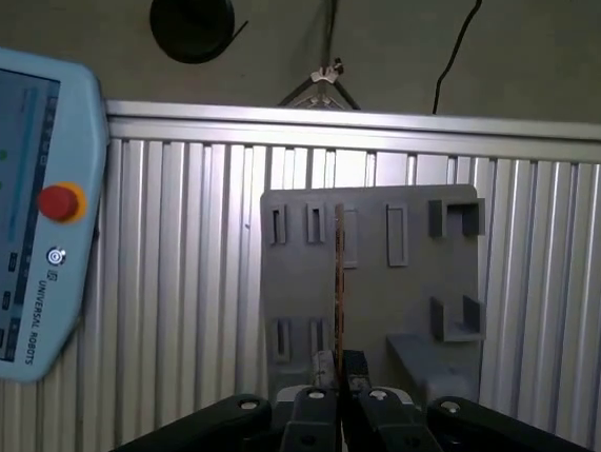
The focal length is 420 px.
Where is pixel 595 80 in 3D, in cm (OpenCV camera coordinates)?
(87.2, -43.0, 122.3)

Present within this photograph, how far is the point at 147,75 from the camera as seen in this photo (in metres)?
1.22

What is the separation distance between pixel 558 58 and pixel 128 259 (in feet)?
4.40

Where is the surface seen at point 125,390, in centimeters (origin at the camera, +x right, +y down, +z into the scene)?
(-17.2, 16.2, 40.5)

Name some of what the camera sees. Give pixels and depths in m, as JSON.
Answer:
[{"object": "slatted aluminium table", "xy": [177, 296], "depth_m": 0.403}, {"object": "grey holder tray", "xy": [418, 285], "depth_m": 0.395}, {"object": "teach pendant", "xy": [18, 212], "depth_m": 0.371}]

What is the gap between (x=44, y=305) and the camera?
1.213 feet

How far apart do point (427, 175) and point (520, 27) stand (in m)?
1.10

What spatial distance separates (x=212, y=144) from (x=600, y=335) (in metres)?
0.42

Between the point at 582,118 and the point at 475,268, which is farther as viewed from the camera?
the point at 582,118

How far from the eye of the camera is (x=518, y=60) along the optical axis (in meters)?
1.22

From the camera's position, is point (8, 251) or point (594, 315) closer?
point (8, 251)

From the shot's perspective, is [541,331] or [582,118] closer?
[541,331]

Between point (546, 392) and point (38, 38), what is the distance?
150.0 centimetres

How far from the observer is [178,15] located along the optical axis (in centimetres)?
116.9

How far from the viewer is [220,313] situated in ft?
1.33

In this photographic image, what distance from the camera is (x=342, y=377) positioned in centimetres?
14.4

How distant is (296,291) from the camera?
395 mm

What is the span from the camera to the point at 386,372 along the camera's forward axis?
40.0cm
